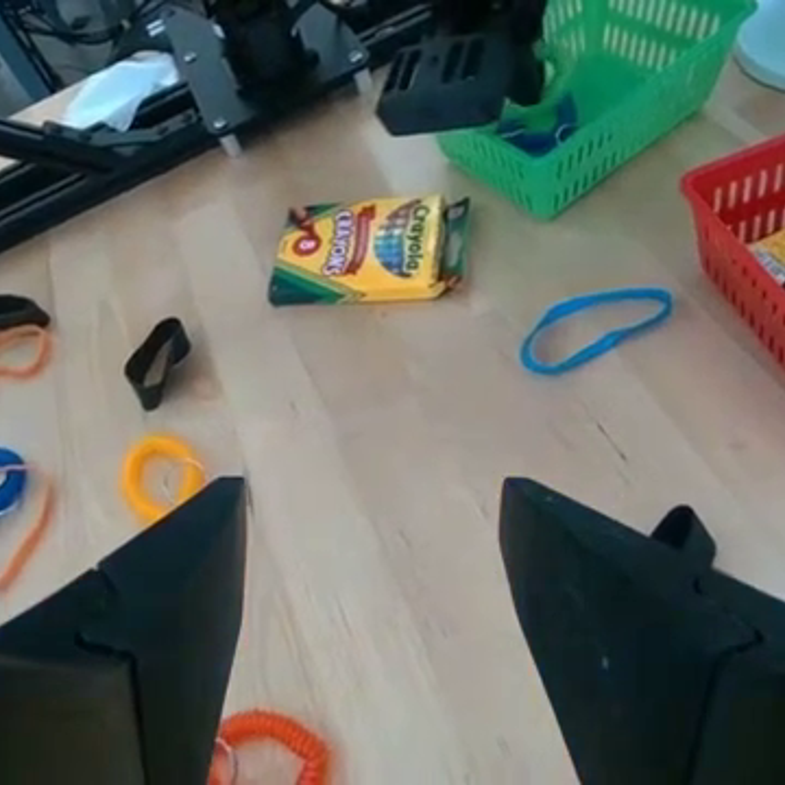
Quick check: fingertips to the printed cardboard crayon box near (369,249), along the approach axis, how far? Tell me briefly. Answer: Approximately 31.6 centimetres.
